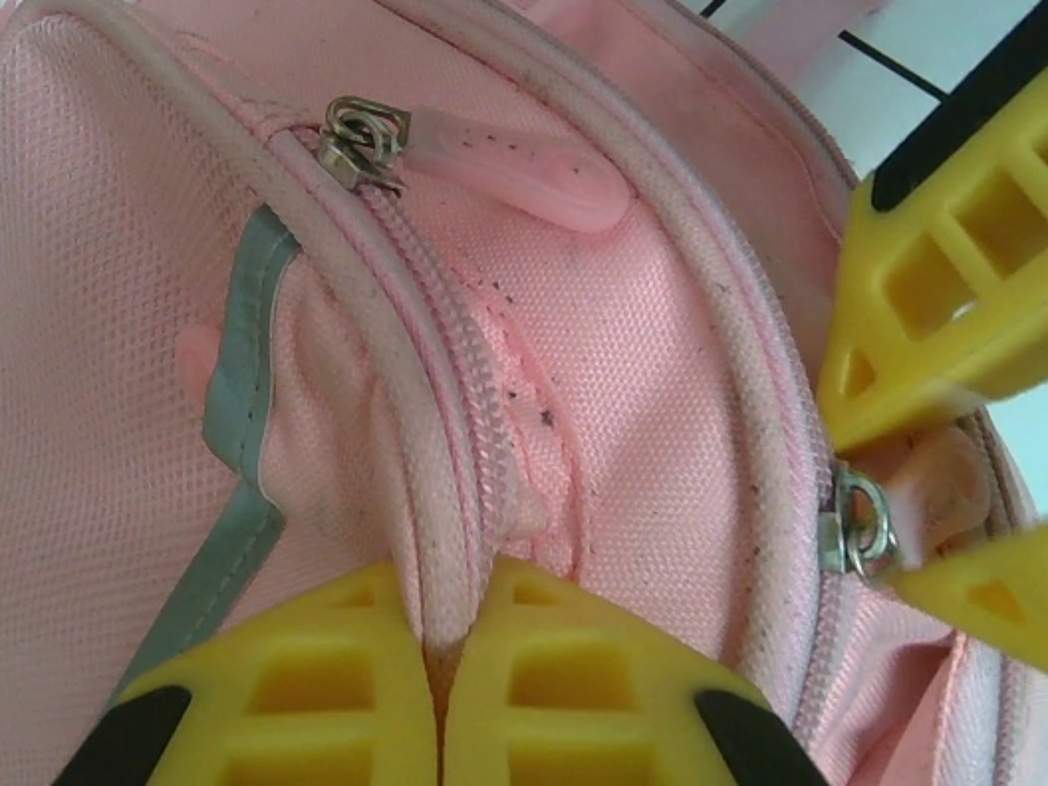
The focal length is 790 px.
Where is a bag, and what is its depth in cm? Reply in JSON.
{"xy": [274, 159], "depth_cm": 9.4}
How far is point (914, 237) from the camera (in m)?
0.09
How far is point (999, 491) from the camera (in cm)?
11.2
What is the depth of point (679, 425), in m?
0.10
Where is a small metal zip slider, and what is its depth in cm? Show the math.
Pixel: (858, 542)
Edge pixels: (859, 473), (859, 574)
Span in the image = 574 - 473 = 101 px
Real span ≈ 1.3 cm
Distance from the camera = focal length · real span / span in the image = 790 · 1.3 / 101 = 10.2 cm
